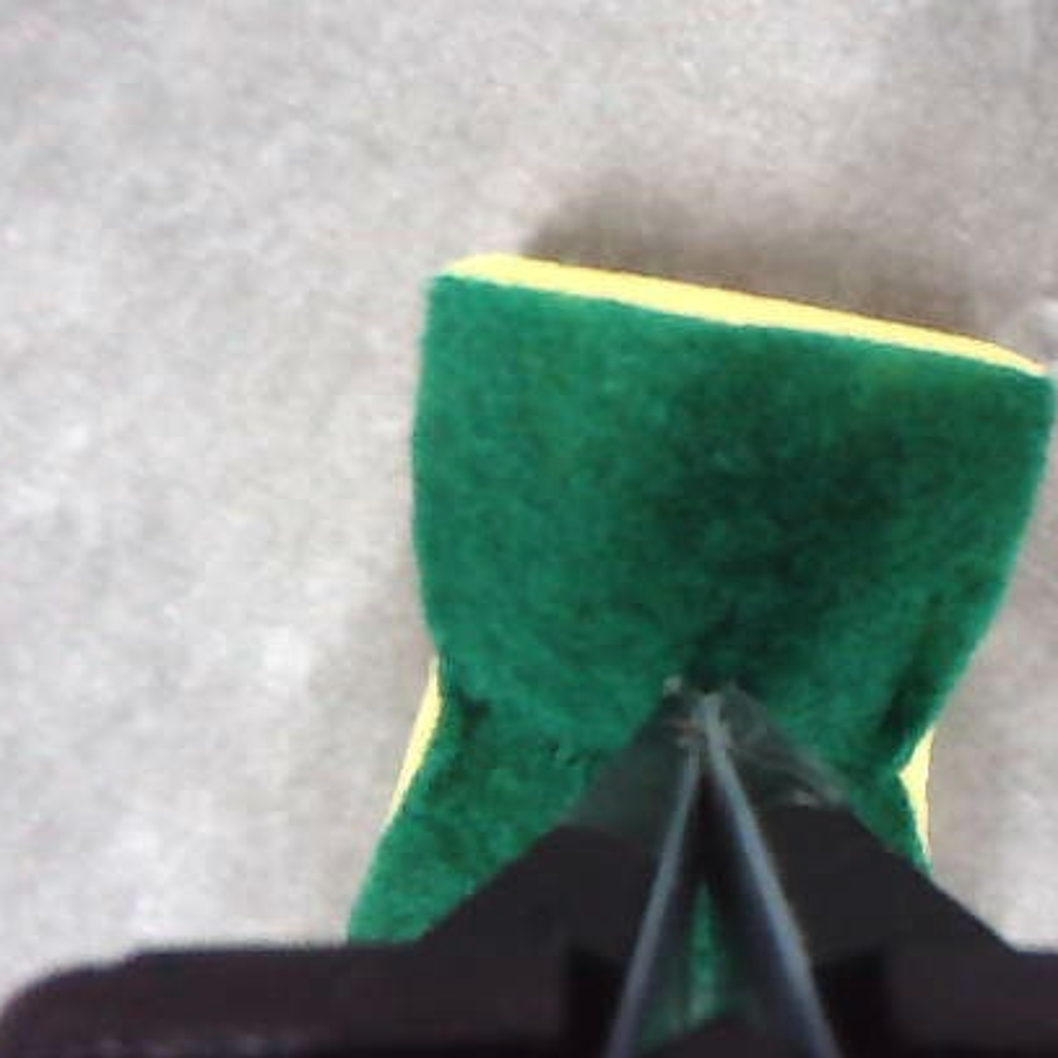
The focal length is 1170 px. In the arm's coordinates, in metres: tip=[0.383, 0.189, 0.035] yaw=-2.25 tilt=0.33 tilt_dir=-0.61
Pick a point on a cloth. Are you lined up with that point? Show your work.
Cloth: at (736, 487)
Where the gripper would land: (706, 679)
Offset right in the image ≈ 0.003 m
Offset up in the image ≈ 0.027 m
Image right, in the arm's axes = (cos(yaw), sin(yaw)) = (cos(-2.25), sin(-2.25)) = (-0.628, -0.778)
Image up, in the arm's axes = (-sin(yaw), cos(yaw)) = (0.778, -0.628)
Move = offset right * image right + offset up * image up = 0.003 * (-0.628, -0.778) + 0.027 * (0.778, -0.628) = (0.019, -0.019) m
Target = tip + move = (0.383, 0.189) + (0.019, -0.019) = (0.402, 0.170) m
Distance to move = sqrt(0.019^2 + (-0.019)^2) = 0.027 m
Lined up (within 0.02 m)? 0.027 >= 0.02, so no
